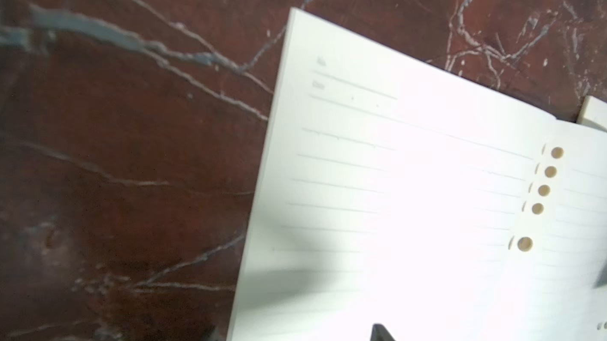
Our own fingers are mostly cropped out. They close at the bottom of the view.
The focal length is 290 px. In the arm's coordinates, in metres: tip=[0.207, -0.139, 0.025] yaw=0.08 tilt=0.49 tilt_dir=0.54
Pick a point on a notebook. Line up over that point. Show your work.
Notebook: pixel (450, 216)
Spot straight below the gripper: (277, 308)
Gap right in the picture: about 0.084 m
Gap up in the picture: about 0.020 m
Picture right, in the arm's axes = (cos(yaw), sin(yaw)) = (cos(0.08), sin(0.08)) = (0.997, 0.080)
Picture up, in the arm's axes = (-sin(yaw), cos(yaw)) = (-0.080, 0.997)
Move = gap right * picture right + gap up * picture up = 0.084 * (0.997, 0.080) + 0.020 * (-0.080, 0.997) = (0.082, 0.027) m
Goal = tip + move = (0.207, -0.139) + (0.082, 0.027) = (0.289, -0.112) m
Length of the move = sqrt(0.082^2 + 0.027^2) = 0.086 m
Lined up before the move (within 0.02 m)? 0.086 >= 0.02, so no
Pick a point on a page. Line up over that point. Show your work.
Page: pixel (399, 162)
Spot straight below the gripper: (277, 308)
Gap right in the picture: about 0.052 m
Gap up in the picture: about 0.047 m
Picture right, in the arm's axes = (cos(yaw), sin(yaw)) = (cos(0.08), sin(0.08)) = (0.997, 0.080)
Picture up, in the arm's axes = (-sin(yaw), cos(yaw)) = (-0.080, 0.997)
Move = gap right * picture right + gap up * picture up = 0.052 * (0.997, 0.080) + 0.047 * (-0.080, 0.997) = (0.048, 0.051) m
Goal = tip + move = (0.207, -0.139) + (0.048, 0.051) = (0.255, -0.088) m
Length of the move = sqrt(0.048^2 + 0.051^2) = 0.070 m
Lined up before the move (within 0.02 m)? 0.070 >= 0.02, so no
